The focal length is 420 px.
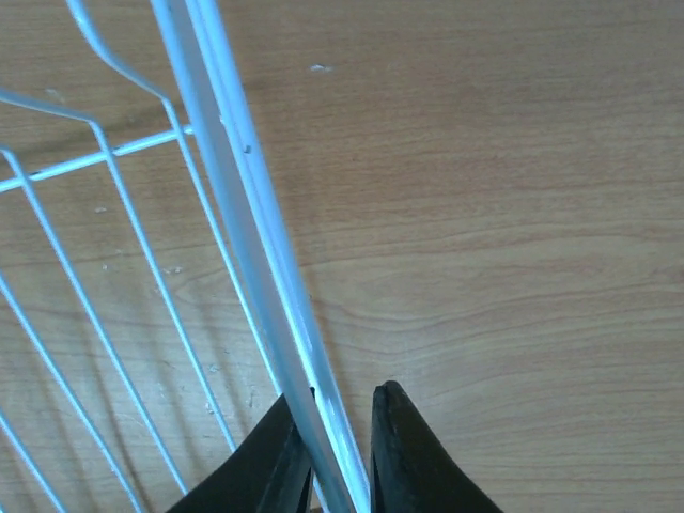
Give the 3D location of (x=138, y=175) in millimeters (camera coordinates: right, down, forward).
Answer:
(-83, -32, 170)

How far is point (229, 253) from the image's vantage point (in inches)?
7.02

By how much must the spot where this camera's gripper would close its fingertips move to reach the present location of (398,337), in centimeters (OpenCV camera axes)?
(2.4, 0.5, 9.3)

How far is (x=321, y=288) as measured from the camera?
0.183m

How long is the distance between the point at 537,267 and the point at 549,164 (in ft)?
0.146

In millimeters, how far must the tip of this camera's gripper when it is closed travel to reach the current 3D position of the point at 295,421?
27

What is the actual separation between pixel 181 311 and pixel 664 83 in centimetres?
22.1

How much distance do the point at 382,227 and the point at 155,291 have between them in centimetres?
10.2

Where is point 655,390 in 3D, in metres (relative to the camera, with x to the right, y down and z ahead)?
(0.150, 0.065, 0.198)

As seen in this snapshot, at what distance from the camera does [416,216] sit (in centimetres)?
17.6

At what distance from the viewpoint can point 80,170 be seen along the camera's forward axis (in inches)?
6.64

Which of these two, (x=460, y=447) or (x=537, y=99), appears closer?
(x=537, y=99)

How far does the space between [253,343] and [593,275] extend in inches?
6.07

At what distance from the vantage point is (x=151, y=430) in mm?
197

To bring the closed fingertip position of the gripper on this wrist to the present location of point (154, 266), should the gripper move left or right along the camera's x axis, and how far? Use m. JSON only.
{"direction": "left", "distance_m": 0.082}

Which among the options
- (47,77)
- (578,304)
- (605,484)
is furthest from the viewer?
(605,484)

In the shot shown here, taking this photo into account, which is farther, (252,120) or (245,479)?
(252,120)

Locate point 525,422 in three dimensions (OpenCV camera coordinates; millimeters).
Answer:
(89, 82, 201)

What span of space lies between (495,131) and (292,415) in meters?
0.142

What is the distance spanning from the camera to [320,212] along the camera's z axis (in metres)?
0.175

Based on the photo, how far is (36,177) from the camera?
16.9 centimetres

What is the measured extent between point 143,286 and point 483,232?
149 millimetres

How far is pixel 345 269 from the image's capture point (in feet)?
0.594

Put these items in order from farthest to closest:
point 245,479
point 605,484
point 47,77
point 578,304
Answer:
point 605,484, point 578,304, point 47,77, point 245,479

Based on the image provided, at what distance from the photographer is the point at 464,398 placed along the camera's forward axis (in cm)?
19.7

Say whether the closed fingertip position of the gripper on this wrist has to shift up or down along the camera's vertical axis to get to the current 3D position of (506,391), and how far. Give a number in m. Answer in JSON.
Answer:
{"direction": "down", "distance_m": 0.032}

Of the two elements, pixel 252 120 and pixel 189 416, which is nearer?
pixel 252 120
